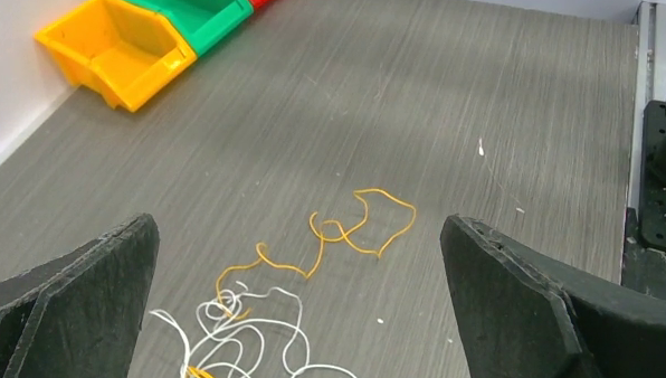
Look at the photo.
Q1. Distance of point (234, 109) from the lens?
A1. Approximately 619 millimeters.

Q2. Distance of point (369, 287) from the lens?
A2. Approximately 464 millimeters.

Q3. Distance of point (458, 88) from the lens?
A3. Approximately 611 millimeters.

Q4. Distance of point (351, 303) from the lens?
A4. Approximately 456 millimeters.

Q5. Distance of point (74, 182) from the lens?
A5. Approximately 566 millimeters.

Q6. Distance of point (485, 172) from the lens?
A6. Approximately 532 millimeters.

